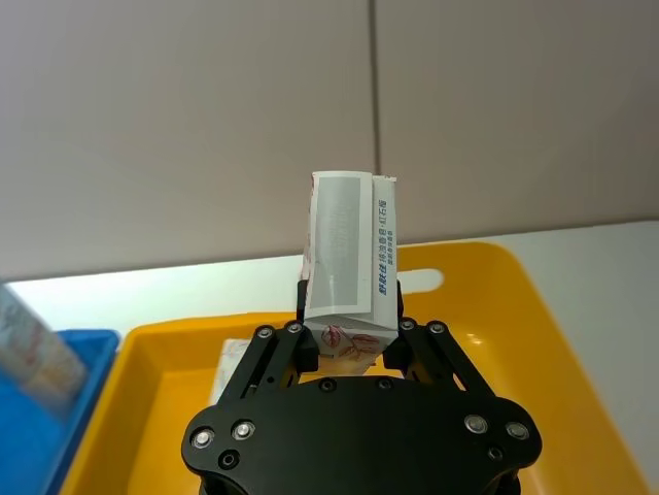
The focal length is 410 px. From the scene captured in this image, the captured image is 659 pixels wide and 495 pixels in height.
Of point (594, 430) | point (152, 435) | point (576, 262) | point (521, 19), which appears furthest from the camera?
point (576, 262)

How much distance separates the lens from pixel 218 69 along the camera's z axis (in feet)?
1.240

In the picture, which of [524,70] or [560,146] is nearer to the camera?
[524,70]

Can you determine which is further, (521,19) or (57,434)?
(57,434)

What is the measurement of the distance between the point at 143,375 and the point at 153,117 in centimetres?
26.1

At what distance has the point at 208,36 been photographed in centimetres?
35.8

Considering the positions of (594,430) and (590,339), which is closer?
(594,430)

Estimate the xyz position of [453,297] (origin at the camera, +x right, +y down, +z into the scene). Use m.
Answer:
(0.128, 0.054, 0.423)

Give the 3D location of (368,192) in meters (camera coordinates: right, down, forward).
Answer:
(0.014, -0.021, 0.156)

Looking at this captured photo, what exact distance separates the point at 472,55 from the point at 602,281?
0.316 m

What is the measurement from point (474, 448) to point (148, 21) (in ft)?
1.320

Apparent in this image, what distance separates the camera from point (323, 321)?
14.1cm

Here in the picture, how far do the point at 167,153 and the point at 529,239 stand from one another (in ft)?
1.534

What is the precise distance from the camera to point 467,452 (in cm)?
9.7

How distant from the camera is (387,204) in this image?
157 mm

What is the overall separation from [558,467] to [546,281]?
0.237 meters

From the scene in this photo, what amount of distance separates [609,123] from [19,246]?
0.711 m

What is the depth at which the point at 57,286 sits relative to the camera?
55.3cm

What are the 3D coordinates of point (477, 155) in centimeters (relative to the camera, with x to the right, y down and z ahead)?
(15.1, -9.5, 41.9)

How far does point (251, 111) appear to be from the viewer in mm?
405

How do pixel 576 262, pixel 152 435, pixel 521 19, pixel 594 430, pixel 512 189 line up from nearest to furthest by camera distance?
pixel 594 430
pixel 521 19
pixel 152 435
pixel 512 189
pixel 576 262

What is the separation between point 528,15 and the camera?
1.079 feet

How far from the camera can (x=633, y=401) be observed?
368mm
